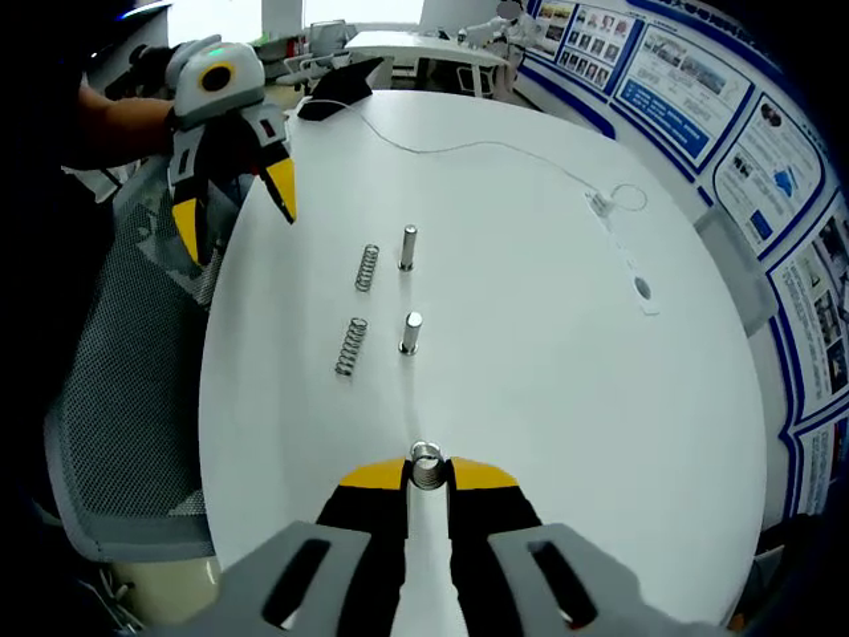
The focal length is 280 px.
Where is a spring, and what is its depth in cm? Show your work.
Position in the image: (354, 335)
Edges: (341, 375), (360, 319)
Apparent span = sqrt((360 - 341)**2 + (375 - 319)**2) = 59 px
Real span ~ 5.4 cm
Depth = focal length * real span / apparent span = 280 * 5.4 / 59 = 25.6 cm
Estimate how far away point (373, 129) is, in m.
0.427
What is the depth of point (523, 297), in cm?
30.0
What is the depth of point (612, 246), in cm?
37.9
